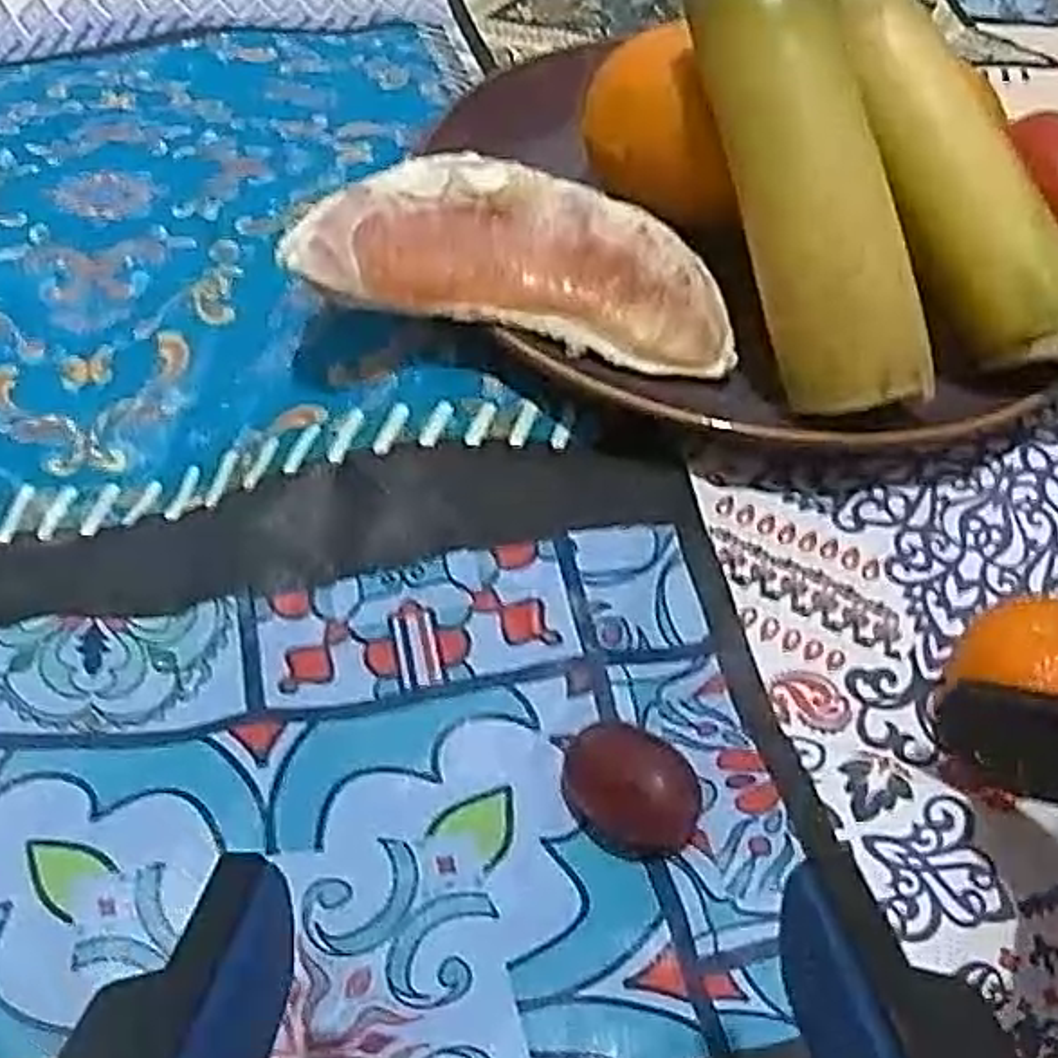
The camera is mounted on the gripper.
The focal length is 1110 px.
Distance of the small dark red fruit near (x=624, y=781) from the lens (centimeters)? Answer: 19 cm.
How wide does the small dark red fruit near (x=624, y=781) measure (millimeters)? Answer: 27 mm.
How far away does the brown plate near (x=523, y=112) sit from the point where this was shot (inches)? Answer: 12 in.
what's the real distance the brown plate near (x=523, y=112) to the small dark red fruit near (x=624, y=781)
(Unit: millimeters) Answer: 218 mm.
